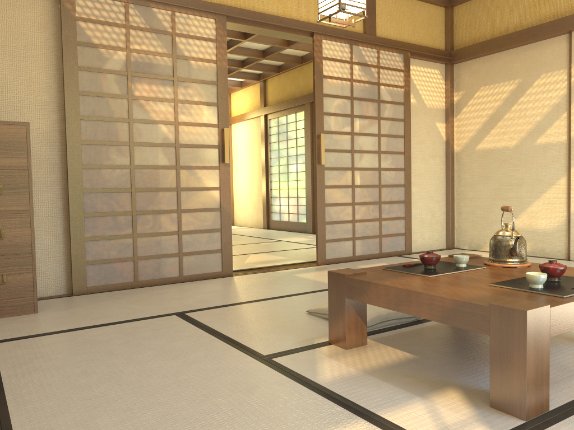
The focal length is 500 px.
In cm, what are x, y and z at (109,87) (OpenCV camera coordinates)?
(-135, -97, 378)

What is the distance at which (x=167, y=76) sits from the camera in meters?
4.02

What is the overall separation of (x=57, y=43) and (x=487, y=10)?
177 inches

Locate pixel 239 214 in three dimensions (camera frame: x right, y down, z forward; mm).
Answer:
(-1041, -18, 10802)

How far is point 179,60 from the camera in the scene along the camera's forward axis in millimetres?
4071

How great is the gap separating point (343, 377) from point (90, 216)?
100.0 inches

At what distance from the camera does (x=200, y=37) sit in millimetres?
4164

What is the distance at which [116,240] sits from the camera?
12.6 feet

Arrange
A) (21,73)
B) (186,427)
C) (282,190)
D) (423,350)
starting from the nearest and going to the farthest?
(186,427) → (423,350) → (21,73) → (282,190)

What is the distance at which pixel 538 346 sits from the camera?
1.57m

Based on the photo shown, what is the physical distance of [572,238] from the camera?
490 cm

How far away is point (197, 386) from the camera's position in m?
1.88

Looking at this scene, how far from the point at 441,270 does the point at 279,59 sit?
663 centimetres

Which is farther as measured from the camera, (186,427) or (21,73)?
(21,73)

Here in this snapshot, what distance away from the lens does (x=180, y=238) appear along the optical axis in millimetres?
4118

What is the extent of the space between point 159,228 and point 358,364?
241 cm

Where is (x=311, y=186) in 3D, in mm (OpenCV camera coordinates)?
(424, -481, 8445)

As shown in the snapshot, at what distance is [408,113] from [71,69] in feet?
11.4

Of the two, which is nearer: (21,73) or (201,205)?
(21,73)

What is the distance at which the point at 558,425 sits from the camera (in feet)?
4.99

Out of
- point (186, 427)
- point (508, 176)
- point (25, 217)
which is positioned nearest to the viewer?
point (186, 427)

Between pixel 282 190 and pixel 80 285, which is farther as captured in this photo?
pixel 282 190

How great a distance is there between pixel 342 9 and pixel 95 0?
6.21ft
